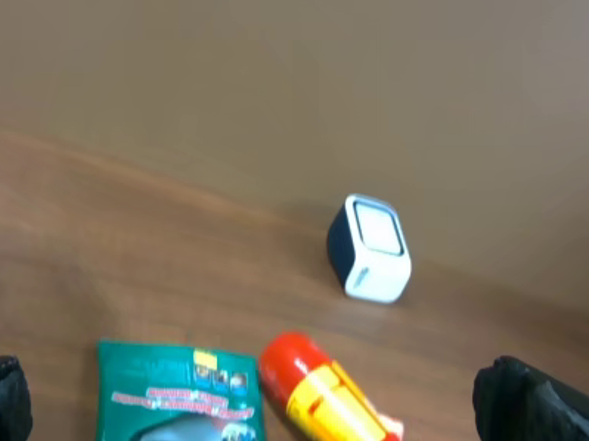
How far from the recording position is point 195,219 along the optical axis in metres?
0.62

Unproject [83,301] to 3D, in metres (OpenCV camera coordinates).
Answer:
(-0.193, 0.074, 0.425)

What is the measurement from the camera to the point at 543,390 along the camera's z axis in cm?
8.2

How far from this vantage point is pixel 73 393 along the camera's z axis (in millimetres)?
349

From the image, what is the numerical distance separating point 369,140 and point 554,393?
2.047 ft

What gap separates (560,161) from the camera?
2.453ft

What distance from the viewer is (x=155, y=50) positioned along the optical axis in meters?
0.58

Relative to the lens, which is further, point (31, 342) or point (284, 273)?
point (284, 273)

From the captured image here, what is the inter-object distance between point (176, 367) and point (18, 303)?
0.482 ft

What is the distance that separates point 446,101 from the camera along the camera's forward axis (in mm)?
669

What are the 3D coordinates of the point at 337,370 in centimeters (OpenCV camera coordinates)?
(3.5, 12.4, 40.2)

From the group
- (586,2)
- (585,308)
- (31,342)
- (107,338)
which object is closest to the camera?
(31,342)

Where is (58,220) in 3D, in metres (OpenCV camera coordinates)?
(-0.256, 0.000, 0.501)

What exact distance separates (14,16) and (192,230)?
12.96 inches

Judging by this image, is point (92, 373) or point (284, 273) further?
point (284, 273)

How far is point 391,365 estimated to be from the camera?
0.55 meters

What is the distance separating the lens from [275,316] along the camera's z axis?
53.0cm

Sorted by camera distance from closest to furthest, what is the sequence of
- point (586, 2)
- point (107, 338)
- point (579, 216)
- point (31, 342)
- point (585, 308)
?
point (31, 342)
point (107, 338)
point (586, 2)
point (579, 216)
point (585, 308)

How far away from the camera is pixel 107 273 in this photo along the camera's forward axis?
18.44 inches

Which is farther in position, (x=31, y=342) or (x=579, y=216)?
(x=579, y=216)

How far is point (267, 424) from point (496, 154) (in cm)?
52.7

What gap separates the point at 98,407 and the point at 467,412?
1.291 ft

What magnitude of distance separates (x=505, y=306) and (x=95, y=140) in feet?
2.25
